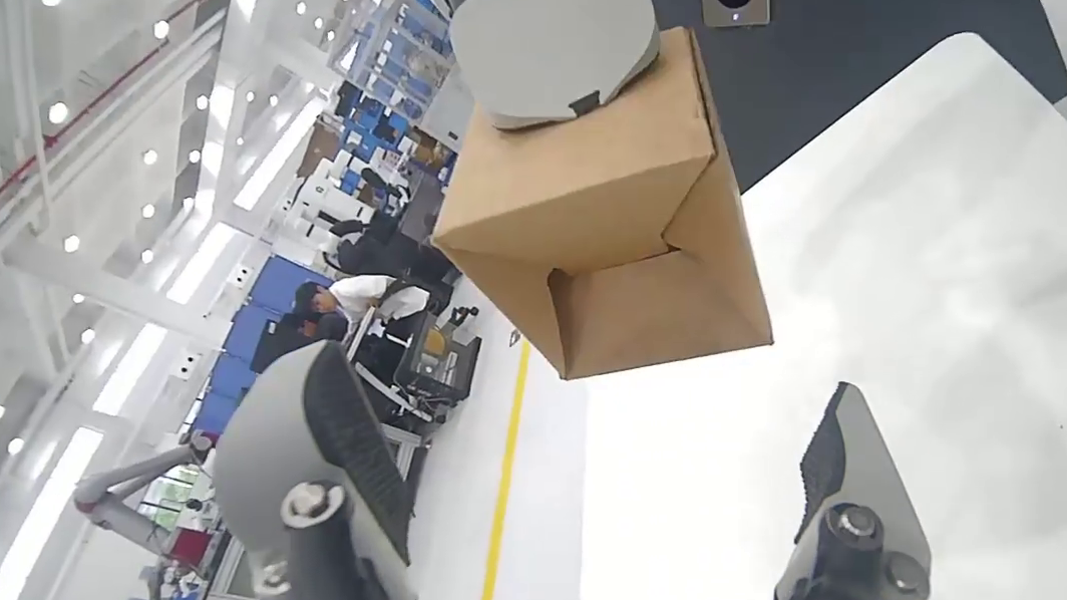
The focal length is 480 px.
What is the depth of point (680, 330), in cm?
17.7
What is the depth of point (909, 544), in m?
0.082
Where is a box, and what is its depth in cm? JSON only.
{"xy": [602, 231], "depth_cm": 14.8}
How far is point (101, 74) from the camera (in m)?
5.897
